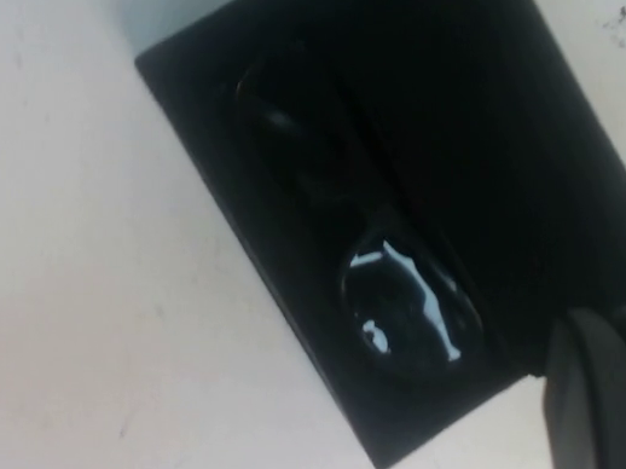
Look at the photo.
Prompt: I'd like the distance from the camera to the spot at pixel [7, 326]. (Unit: mm) Roughly is fine.
Response: 283 mm

Prompt: I'd like the distance from the camera to the spot at pixel [76, 62]. (Unit: mm) Roughly is fine.
Response: 284 mm

Prompt: I'd like the distance from the camera to the spot at pixel [129, 86]. (Unit: mm) Roughly is fine.
Response: 283 mm

Prompt: I'd like the distance from the camera to the spot at pixel [355, 148]. (Unit: mm) Roughly is fine.
Response: 264 mm

Prompt: I'd like the distance from the camera to the spot at pixel [324, 69]. (Unit: mm) Roughly is fine.
Response: 263 mm

